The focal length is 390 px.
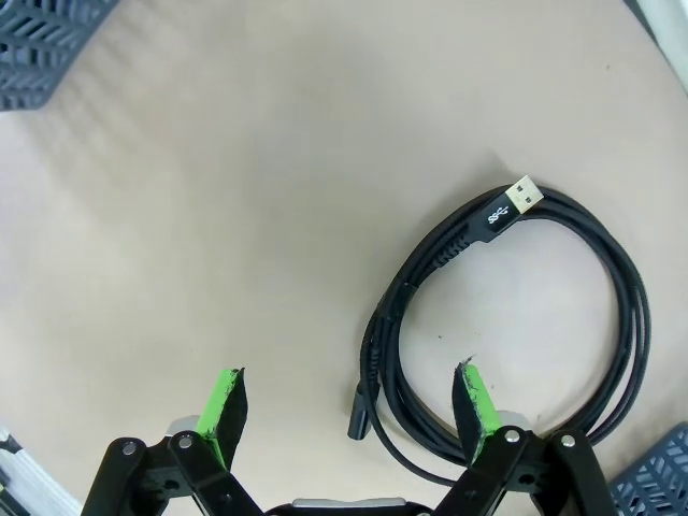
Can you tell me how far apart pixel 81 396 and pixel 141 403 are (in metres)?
0.060

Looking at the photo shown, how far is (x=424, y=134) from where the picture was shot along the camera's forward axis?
17.3 cm

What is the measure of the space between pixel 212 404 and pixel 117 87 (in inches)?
7.01

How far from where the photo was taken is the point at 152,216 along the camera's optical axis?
19.3cm

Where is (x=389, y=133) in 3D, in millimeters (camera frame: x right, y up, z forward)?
(21, 62, 174)

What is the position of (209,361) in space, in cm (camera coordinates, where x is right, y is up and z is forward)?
(-7.8, -5.5, 21.2)

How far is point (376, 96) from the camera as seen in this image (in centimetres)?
17.0

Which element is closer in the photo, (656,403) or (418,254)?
(418,254)

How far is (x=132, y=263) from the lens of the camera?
0.201 meters

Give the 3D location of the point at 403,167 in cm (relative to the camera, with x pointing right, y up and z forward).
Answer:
(2.8, 4.7, 17.8)

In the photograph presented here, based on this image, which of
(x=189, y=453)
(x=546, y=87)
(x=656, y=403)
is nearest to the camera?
(x=189, y=453)

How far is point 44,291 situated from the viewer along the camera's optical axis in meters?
0.212

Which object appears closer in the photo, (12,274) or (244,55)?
(244,55)

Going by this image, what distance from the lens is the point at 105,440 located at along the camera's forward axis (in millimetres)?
241

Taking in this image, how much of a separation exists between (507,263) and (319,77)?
0.130m

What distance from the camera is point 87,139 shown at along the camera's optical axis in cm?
18.4

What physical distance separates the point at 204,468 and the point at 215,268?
129mm

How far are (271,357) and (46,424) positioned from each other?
9.43 inches

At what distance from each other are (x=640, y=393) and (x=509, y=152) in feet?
0.617

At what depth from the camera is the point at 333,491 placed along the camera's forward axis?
23.1 centimetres

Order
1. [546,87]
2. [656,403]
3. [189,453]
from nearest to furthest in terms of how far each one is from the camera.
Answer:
[189,453] < [546,87] < [656,403]

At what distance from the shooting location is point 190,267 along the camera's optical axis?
198 millimetres

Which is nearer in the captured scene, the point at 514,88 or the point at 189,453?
the point at 189,453
